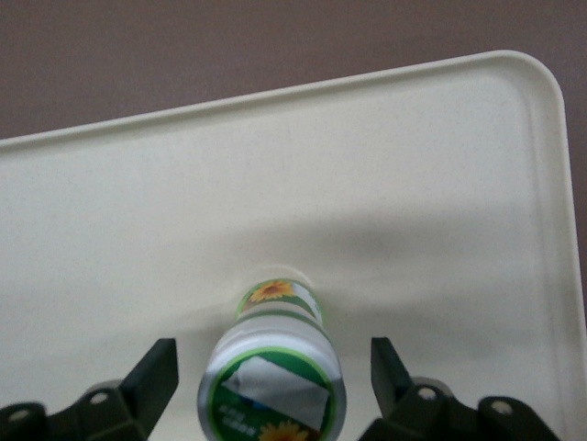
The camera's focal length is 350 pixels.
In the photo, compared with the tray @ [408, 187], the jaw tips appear lower.
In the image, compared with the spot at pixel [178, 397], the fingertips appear higher.
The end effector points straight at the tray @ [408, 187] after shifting 7.3 cm to the right and 6.6 cm up.
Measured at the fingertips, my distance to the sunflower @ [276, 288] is 3.6 cm.
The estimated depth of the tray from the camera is 20.4 cm.
